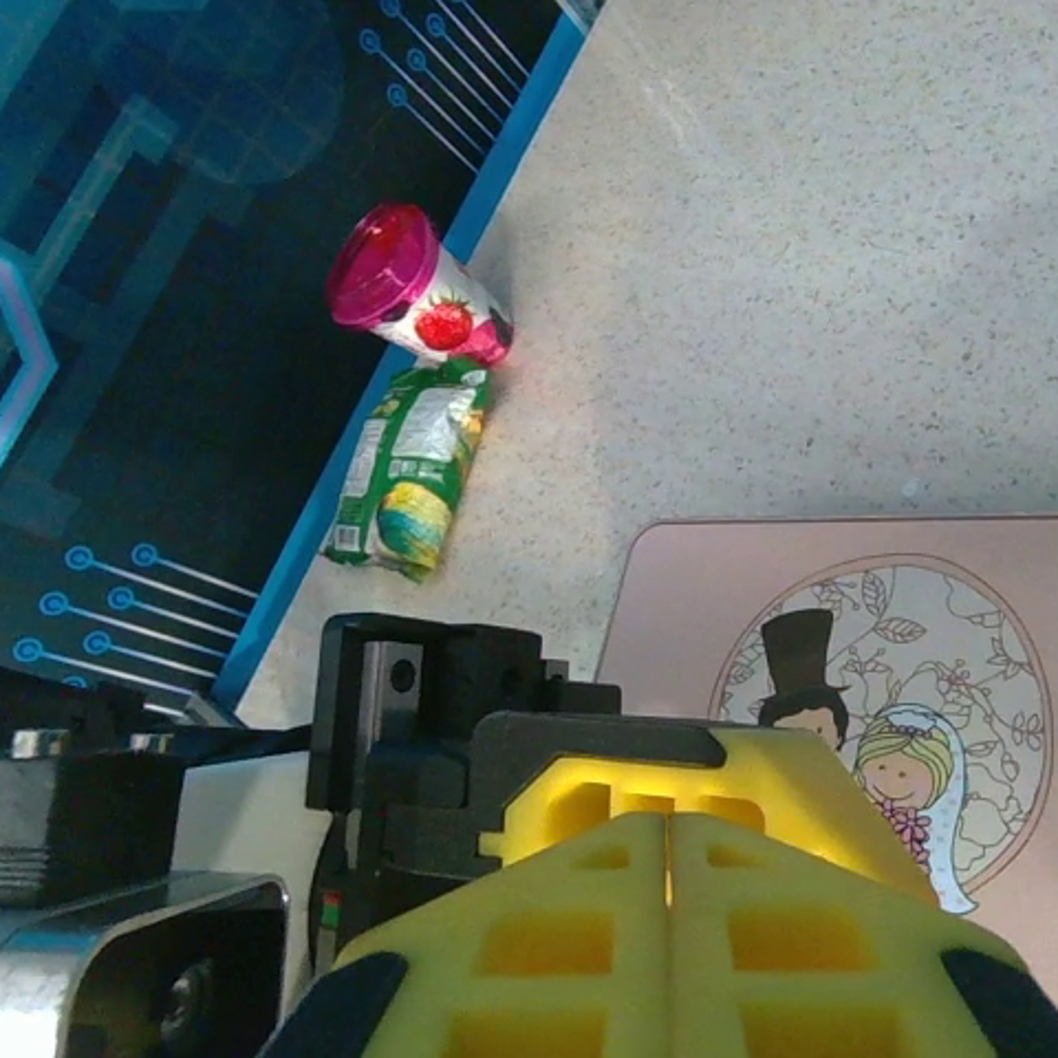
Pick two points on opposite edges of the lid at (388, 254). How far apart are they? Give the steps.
Physical size ≈ 8.8 cm
Opposite edges: (329, 301), (428, 224)
Size in pixels = √((428 - 329)² + (301 - 224)²) = 125 px
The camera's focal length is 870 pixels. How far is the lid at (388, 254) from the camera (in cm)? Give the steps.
Depth = focal length · physical size / size in pixels = 870 · 8.8 / 125 = 61.2 cm
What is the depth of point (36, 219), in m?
0.568
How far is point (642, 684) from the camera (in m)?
0.335
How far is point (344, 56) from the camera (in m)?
0.689
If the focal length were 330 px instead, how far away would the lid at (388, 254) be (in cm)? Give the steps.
Depth = focal length · physical size / size in pixels = 330 · 8.8 / 125 = 23.2 cm
